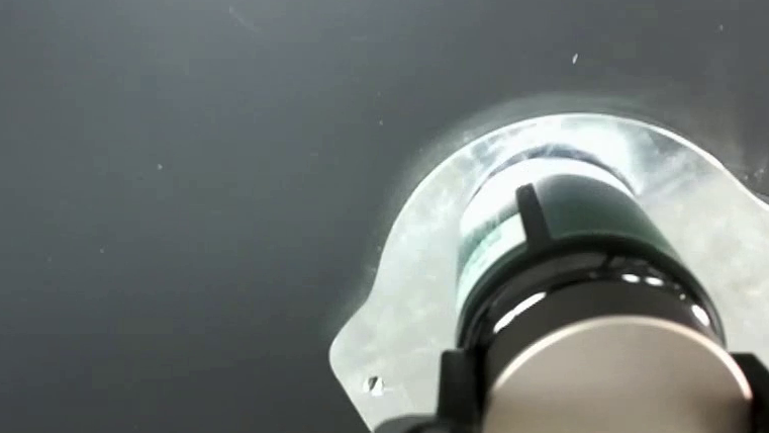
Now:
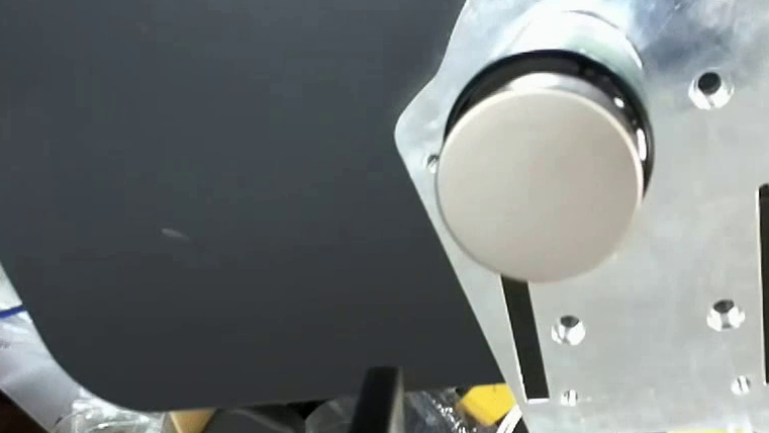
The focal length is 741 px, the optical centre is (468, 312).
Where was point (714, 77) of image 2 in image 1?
hidden
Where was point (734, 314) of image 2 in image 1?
out of view
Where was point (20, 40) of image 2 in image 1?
out of view
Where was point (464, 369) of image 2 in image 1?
out of view
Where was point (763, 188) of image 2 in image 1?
hidden
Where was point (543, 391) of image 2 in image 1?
out of view
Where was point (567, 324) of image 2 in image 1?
out of view
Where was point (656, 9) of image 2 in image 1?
hidden
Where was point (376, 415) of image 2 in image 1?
on the gripper
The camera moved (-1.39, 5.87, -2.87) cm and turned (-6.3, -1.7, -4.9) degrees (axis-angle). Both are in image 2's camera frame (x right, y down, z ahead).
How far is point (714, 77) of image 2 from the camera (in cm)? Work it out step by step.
In image 1: hidden, so can't triangulate
Depth ≈ 28.4 cm
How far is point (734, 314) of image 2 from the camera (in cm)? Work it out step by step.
In image 1: out of view, so can't triangulate
Depth ≈ 33.3 cm
